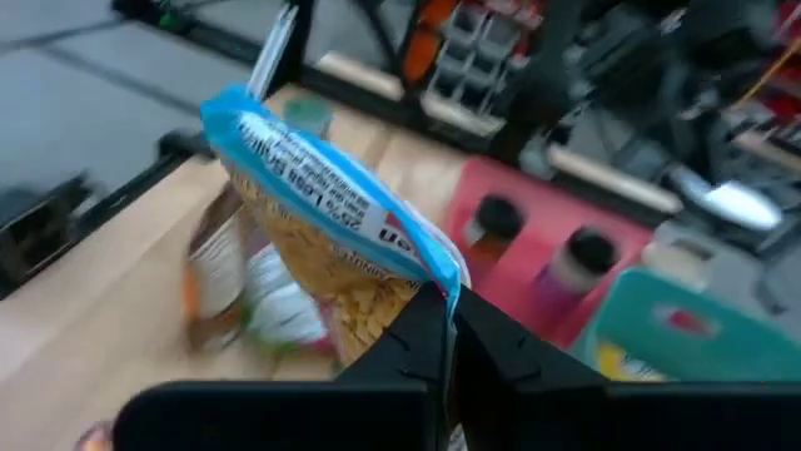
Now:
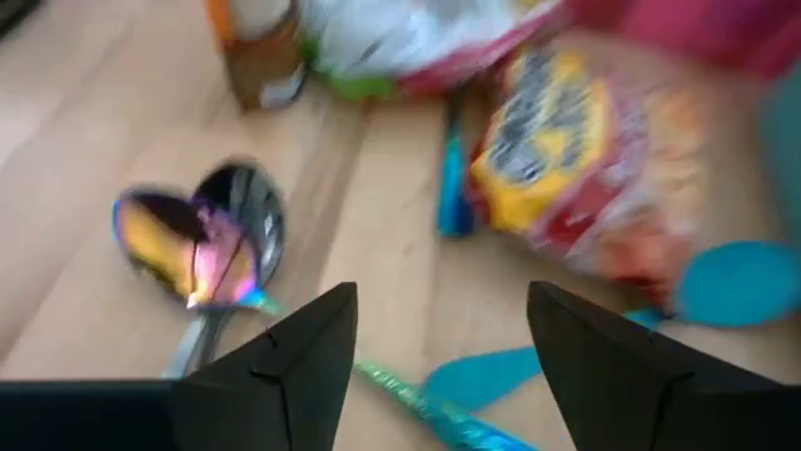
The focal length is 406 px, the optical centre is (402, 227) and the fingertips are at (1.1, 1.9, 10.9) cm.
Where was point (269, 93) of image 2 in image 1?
[211, 342]
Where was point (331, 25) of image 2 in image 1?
[262, 302]
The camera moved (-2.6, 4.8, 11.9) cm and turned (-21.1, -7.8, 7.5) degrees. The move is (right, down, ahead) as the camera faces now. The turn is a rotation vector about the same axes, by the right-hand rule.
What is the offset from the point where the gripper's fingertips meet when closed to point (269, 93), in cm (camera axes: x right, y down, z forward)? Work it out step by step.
Same point in image 1: (211, 342)
Lens distortion: small
Without the rotation = (211, 342) rotated by (21.1, 7.8, -7.5) degrees = (287, 206)
Parallax in y = 206 - 93 = 113 px
Pixels from centre = 206 - 227 = -21 px
Depth = (focal length × move down - pixels from centre × move ahead) / parallax = (406 × 4.8 - (-21) × 11.9) / 113 = (1948.8 - (-249.9)) / 113 = 2198.7 / 113 = 19.5 cm
Right of the camera = (x - centre x) × depth / focal length = (269 - 402) × 19.5 / 406 = -6.4 cm
Down from the camera = (y - centre y) × depth / focal length = (93 - 227) × 19.5 / 406 = -6.4 cm
From the fingertips = (right, down, depth) - fingertips = (-6.4, -6.4, 19.5) - (1.1, 1.9, 10.9) = (-7.5, -8.3, 8.6) cm
Between the fingers? no
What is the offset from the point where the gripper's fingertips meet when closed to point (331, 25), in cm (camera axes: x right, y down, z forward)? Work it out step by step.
Same point in image 1: (262, 302)
Lens distortion: small
Without the rotation = (262, 302) rotated by (21.1, 7.8, -7.5) degrees = (323, 164)
Parallax in y = 164 - 25 = 139 px
Pixels from centre = 164 - 227 = -63 px
Depth = (focal length × move down - pixels from centre × move ahead) / parallax = (406 × 4.8 - (-63) × 11.9) / 139 = (1948.8 - (-749.7)) / 139 = 2698.5 / 139 = 19.4 cm
Right of the camera = (x - centre x) × depth / focal length = (331 - 402) × 19.4 / 406 = -3.4 cm
Down from the camera = (y - centre y) × depth / focal length = (25 - 227) × 19.4 / 406 = -9.7 cm
From the fingertips = (right, down, depth) - fingertips = (-3.4, -9.7, 19.4) - (1.1, 1.9, 10.9) = (-4.5, -11.6, 8.5) cm
Between the fingers? no
